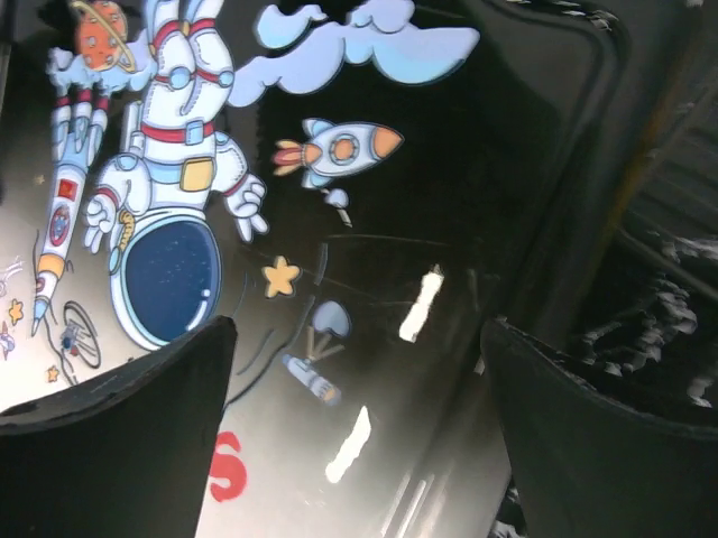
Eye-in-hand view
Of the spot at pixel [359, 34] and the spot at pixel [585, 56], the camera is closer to the spot at pixel [585, 56].
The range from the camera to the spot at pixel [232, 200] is 191 millimetres.
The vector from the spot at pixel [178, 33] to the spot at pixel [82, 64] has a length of 65 millimetres.
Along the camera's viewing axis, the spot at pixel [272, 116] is 186 millimetres out.
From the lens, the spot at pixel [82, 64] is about 231 millimetres away.
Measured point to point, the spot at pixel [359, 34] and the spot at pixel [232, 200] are 86 millimetres apart.
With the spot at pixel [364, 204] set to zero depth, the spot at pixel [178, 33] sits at 38 millimetres.
